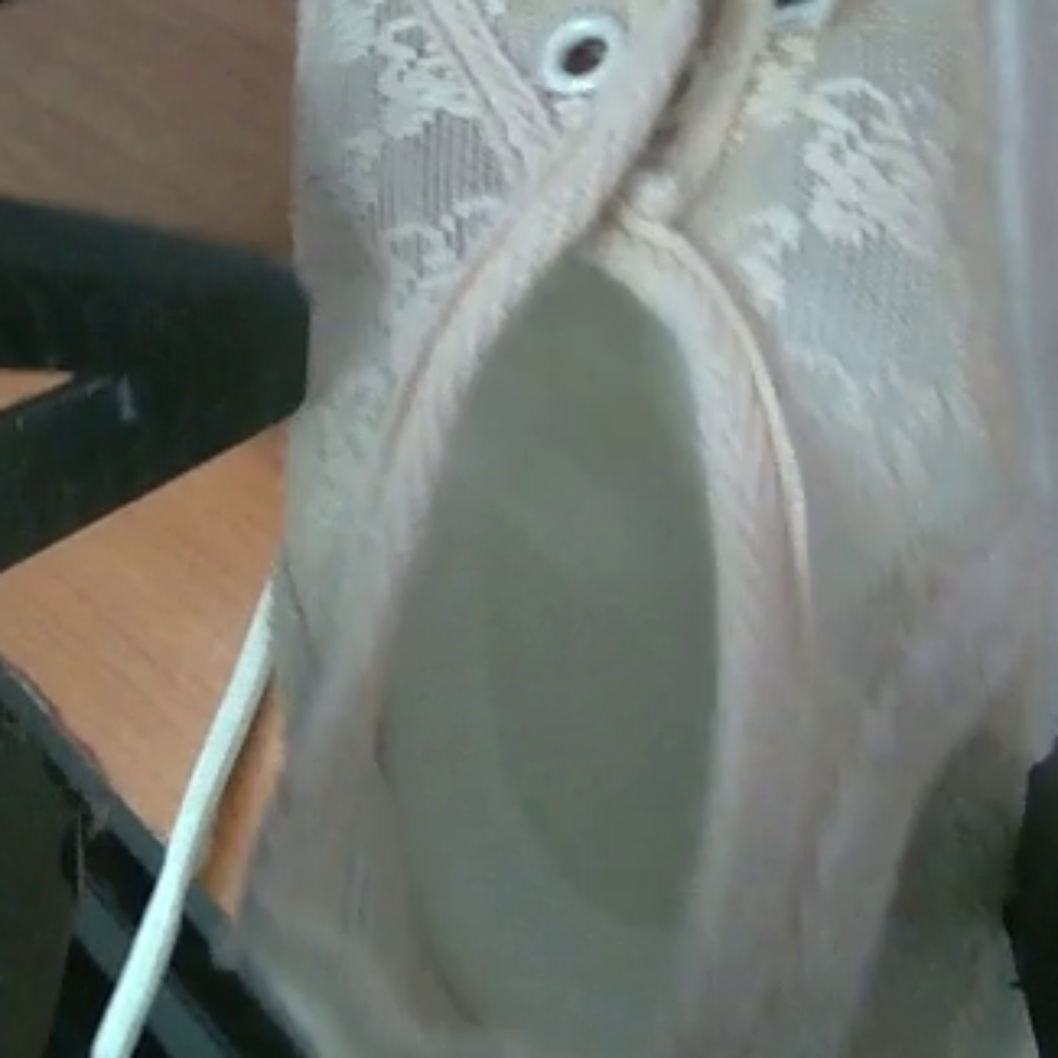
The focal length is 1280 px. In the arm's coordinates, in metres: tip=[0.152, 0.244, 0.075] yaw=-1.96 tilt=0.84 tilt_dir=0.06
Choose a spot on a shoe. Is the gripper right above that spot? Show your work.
Shoe: at (698, 597)
Spot straight below the gripper: (568, 791)
Gap right in the image ≈ 0.012 m
Gap up in the image ≈ 0.015 m
Image right, in the arm's axes = (cos(yaw), sin(yaw)) = (cos(-1.96), sin(-1.96)) = (-0.379, -0.925)
Image up, in the arm's axes = (-sin(yaw), cos(yaw)) = (0.925, -0.379)
Move = gap right × image right + gap up × image up = 0.012 × (-0.379, -0.925) + 0.015 × (0.925, -0.379) = (0.009, -0.017) m
New position = tip + move = (0.152, 0.244) + (0.009, -0.017) = (0.161, 0.227) m
Distance to move = √(0.009² + (-0.017)²) = 0.019 m
Lined up (within 0.02 m)? 0.019 < 0.02, so yes
